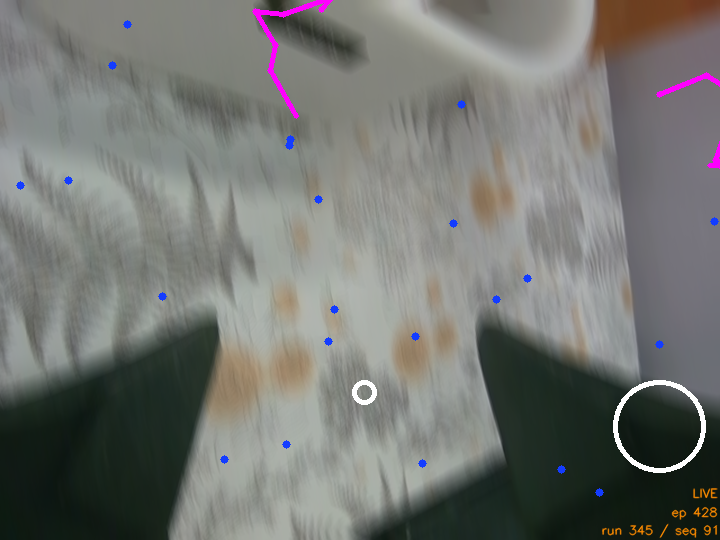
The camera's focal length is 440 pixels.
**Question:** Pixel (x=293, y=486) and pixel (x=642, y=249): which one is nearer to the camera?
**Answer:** pixel (x=293, y=486)

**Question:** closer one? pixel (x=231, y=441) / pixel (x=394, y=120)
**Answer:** pixel (x=231, y=441)

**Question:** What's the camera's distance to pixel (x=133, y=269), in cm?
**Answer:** 21.3

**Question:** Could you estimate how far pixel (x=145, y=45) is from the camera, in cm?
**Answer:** 18.8

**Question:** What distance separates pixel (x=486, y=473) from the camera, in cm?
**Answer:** 38.2

